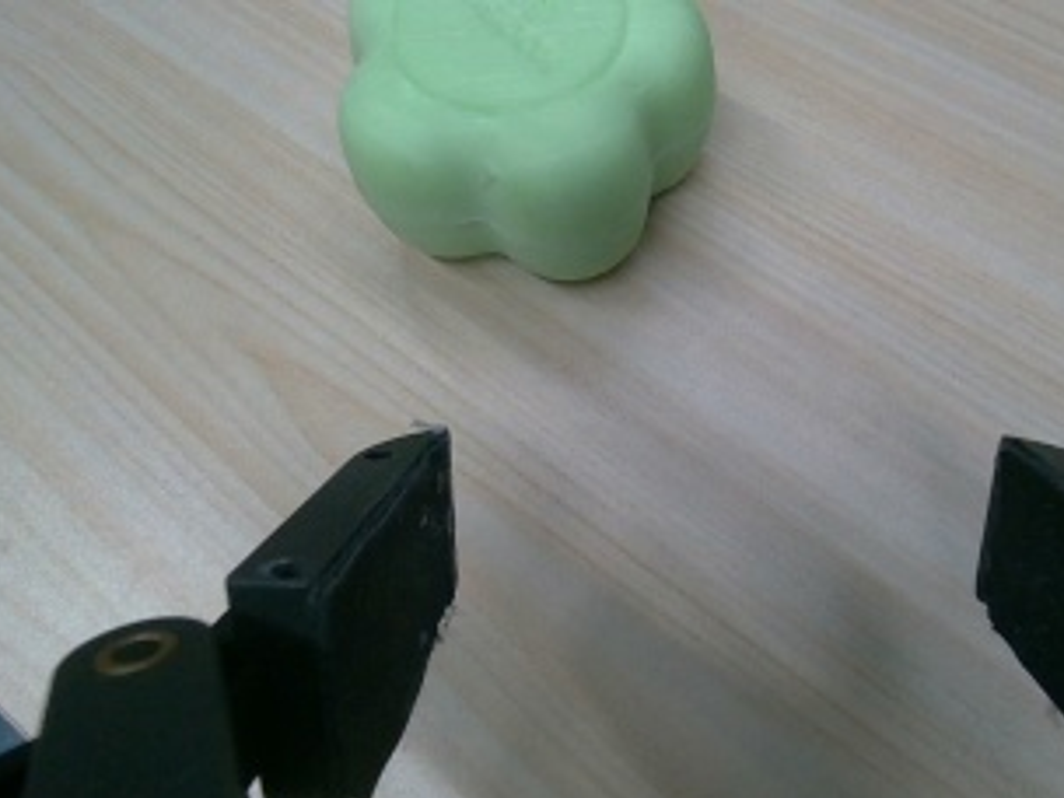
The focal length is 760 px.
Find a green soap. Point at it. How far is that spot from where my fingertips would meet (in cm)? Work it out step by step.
Where the fingertips would meet: at (702, 463), depth ≈ 11.2 cm
Green soap: at (526, 106), depth ≈ 11.7 cm
Ahead = object depth - fingertip depth = 11.7 - 11.2 = 0.5 cm
Right of the fingertips ≈ -2.7 cm
Down from the fingertips ≈ -5.5 cm
Straight-line distance = √(ahead² + right² + down²) = √(0.5² + (-2.7)² + (-5.5)²) = 6.1 cm
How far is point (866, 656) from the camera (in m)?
0.122
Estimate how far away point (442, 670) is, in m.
0.122
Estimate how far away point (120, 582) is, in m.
0.128
